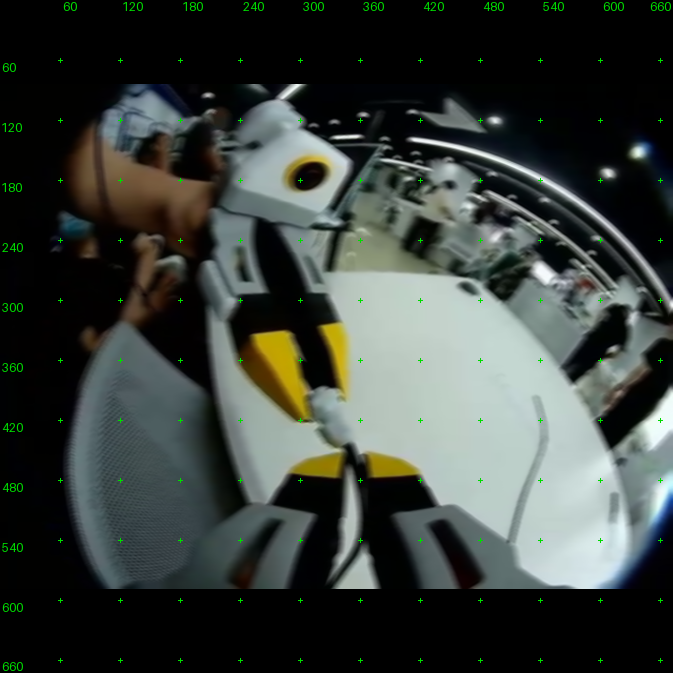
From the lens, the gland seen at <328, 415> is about 11.0 cm away.
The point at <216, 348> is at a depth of 33.2 cm.
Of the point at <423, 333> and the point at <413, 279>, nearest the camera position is the point at <423, 333>.
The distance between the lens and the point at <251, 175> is 8.1 cm.
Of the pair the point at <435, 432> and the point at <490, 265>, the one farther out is the point at <490, 265>.
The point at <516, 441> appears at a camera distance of 34.7 cm.
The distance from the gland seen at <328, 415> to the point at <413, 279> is 73.1 cm.
